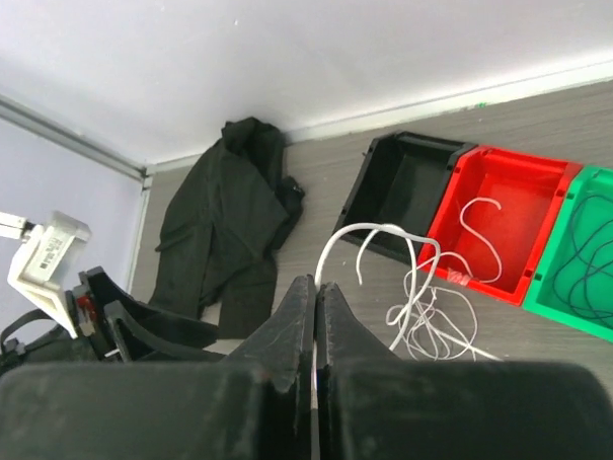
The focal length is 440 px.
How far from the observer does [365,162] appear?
57.5 cm

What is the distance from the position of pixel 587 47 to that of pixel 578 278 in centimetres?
28.2

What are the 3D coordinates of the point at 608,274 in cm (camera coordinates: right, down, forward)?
(32.3, 4.7, 45.0)

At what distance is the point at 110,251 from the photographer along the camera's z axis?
93.6cm

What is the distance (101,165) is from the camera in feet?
3.071

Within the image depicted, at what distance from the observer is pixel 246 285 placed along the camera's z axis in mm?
703

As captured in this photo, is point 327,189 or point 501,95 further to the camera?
point 327,189

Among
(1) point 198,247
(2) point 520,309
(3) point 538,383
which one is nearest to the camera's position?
(3) point 538,383

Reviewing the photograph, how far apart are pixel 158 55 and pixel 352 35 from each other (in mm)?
274

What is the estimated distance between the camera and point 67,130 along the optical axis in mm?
854

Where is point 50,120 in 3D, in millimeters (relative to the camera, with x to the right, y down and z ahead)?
(-471, -202, 827)

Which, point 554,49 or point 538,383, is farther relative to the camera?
point 554,49

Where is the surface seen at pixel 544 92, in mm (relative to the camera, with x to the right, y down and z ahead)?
(309, -178, 553)

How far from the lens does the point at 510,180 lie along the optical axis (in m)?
0.540

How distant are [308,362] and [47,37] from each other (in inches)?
27.56

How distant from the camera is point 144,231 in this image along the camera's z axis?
0.911 m

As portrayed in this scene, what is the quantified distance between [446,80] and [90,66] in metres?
0.519

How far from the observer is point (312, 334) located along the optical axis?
0.314 ft

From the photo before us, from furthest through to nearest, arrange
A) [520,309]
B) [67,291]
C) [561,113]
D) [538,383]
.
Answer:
1. [561,113]
2. [520,309]
3. [67,291]
4. [538,383]

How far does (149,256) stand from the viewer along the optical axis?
0.875 m

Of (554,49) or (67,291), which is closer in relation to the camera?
(67,291)

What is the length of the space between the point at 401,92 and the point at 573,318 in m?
0.394

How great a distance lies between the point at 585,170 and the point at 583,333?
175mm
